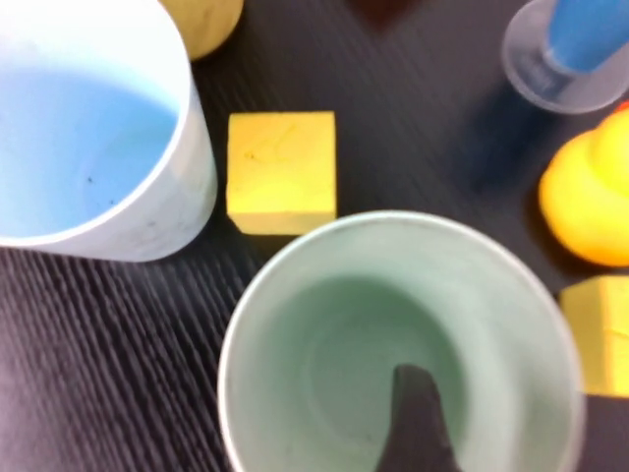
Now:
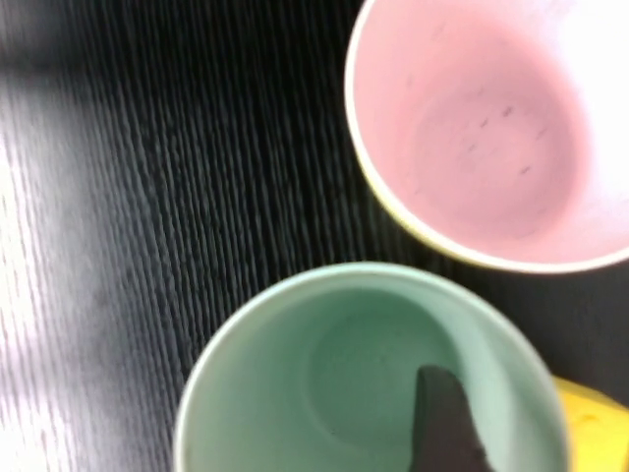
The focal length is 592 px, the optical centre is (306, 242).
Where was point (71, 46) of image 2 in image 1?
out of view
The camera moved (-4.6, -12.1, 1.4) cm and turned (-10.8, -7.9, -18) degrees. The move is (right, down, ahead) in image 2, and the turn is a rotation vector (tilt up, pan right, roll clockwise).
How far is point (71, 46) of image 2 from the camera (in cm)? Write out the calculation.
Match in image 1: out of view, so can't triangulate
Depth ~ 24.6 cm
